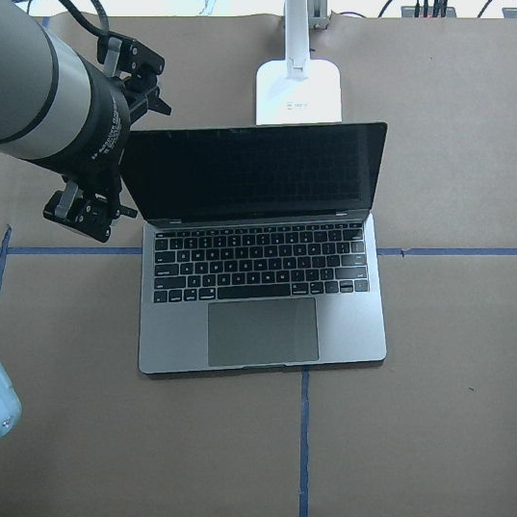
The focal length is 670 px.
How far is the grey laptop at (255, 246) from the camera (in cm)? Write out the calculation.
Actual size ≈ 30.3 cm
Edge pixels: (140, 250), (370, 243)
Size in pixels = √((370 − 140)² + (250 − 243)²) = 230 px
Depth = focal length × actual size / size in pixels = 670 × 30.3 / 230 = 88.3 cm
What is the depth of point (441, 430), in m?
0.815
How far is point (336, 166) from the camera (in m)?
0.931
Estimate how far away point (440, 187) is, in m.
0.935
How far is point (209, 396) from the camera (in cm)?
82.4
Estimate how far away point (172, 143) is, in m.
0.933
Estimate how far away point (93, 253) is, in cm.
89.6
